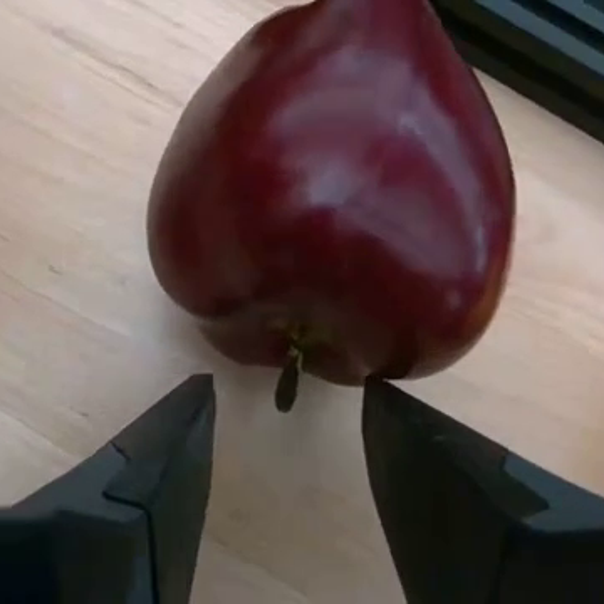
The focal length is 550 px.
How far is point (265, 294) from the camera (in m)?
0.092
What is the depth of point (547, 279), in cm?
15.5
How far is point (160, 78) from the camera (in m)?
0.158
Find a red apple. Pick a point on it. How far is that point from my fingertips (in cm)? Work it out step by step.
Where the fingertips would meet: at (298, 396), depth ≈ 10.9 cm
Red apple: at (333, 193), depth ≈ 8.3 cm
Forward = object depth − fingertip depth = 8.3 − 10.9 = -2.6 cm
Right of the fingertips ≈ 0.3 cm
Down from the fingertips ≈ -3.5 cm
Distance = √(forward² + right² + down²) = √((-2.6)² + 0.3² + (-3.5)²) = 4.4 cm
